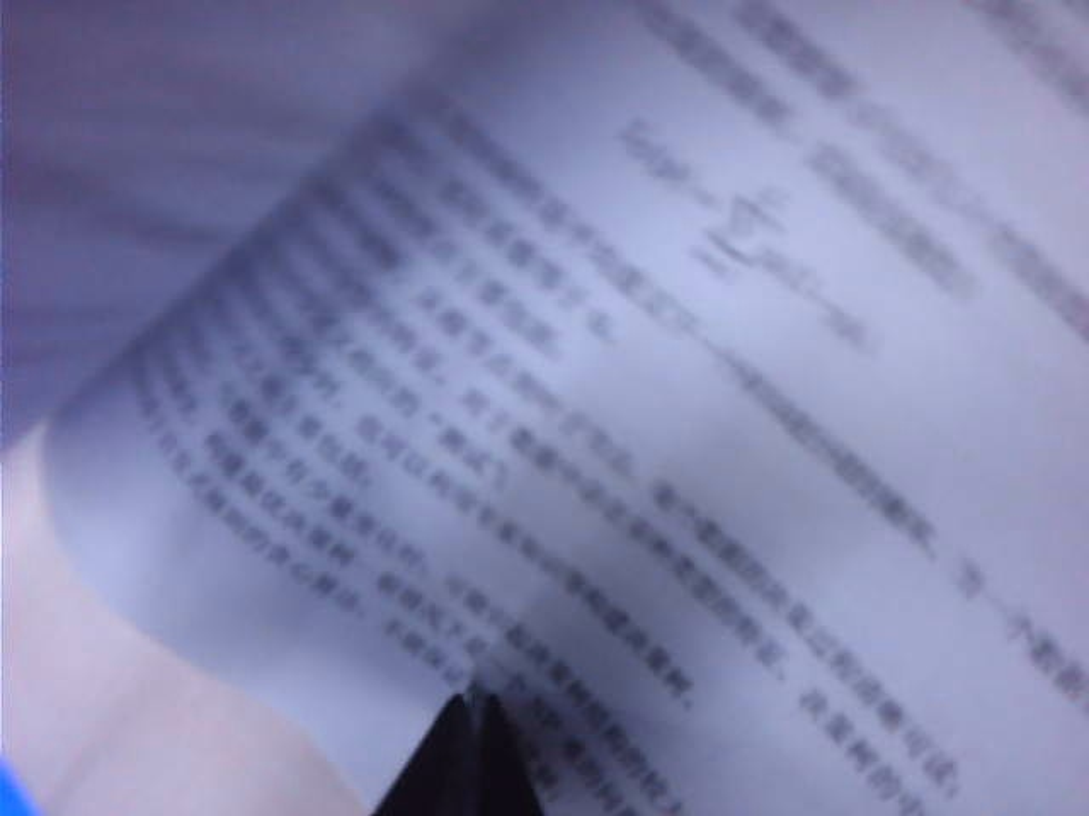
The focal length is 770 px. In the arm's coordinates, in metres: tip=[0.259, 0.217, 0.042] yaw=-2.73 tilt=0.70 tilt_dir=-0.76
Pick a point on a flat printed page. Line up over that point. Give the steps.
Flat printed page: at (681, 425)
Going straight down, the gripper lands at: (499, 694)
Offset right in the image: about 0.024 m
Offset up in the image: about 0.034 m
Image right, in the arm's axes = (cos(yaw), sin(yaw)) = (cos(-2.73), sin(-2.73)) = (-0.916, -0.400)
Image up, in the arm's axes = (-sin(yaw), cos(yaw)) = (0.400, -0.916)
Move = offset right * image right + offset up * image up = 0.024 * (-0.916, -0.400) + 0.034 * (0.400, -0.916) = (-0.008, -0.041) m
New position = tip + move = (0.259, 0.217) + (-0.008, -0.041) = (0.251, 0.176) m
Distance to move = sqrt((-0.008)^2 + (-0.041)^2) = 0.042 m
Lined up to begin with (within 0.02 m)? 0.042 >= 0.02, so no
